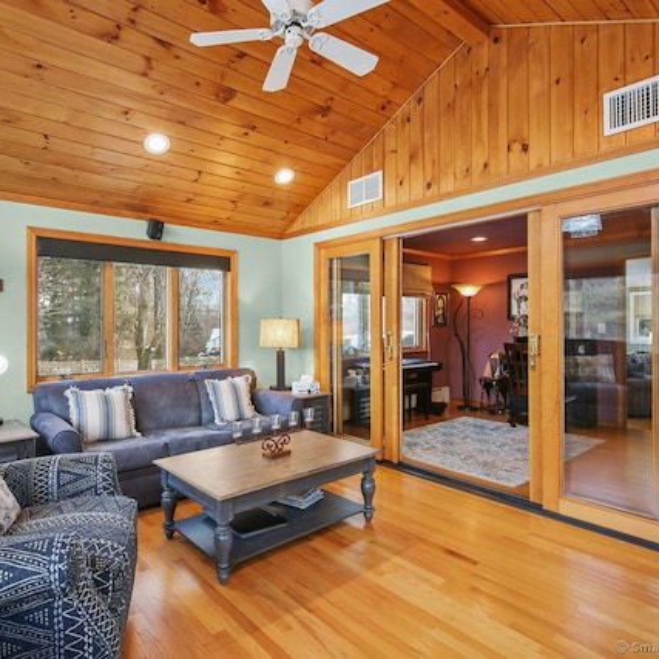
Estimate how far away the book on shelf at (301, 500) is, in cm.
294.7
